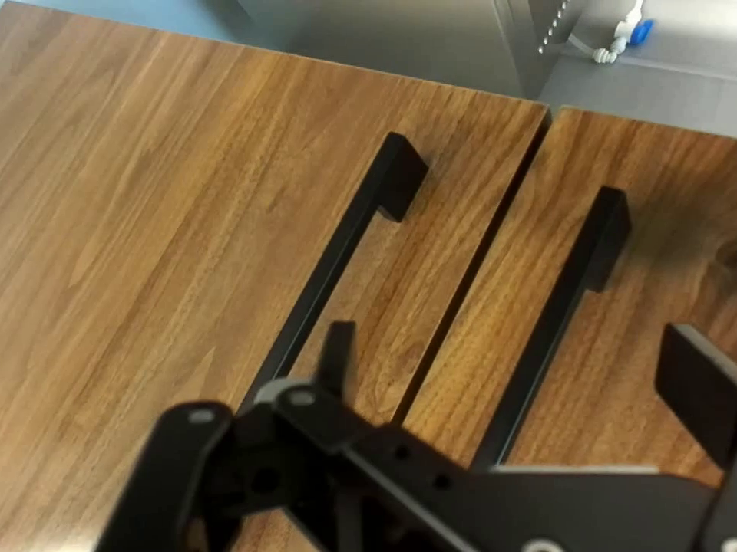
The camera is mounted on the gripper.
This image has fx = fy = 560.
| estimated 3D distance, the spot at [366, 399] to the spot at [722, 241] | 6 in. |
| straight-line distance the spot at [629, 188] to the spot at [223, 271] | 9 in. |
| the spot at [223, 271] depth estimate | 13 in. |
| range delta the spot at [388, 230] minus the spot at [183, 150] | -4 in. |
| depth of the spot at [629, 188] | 10 in. |
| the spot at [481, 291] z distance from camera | 10 in. |
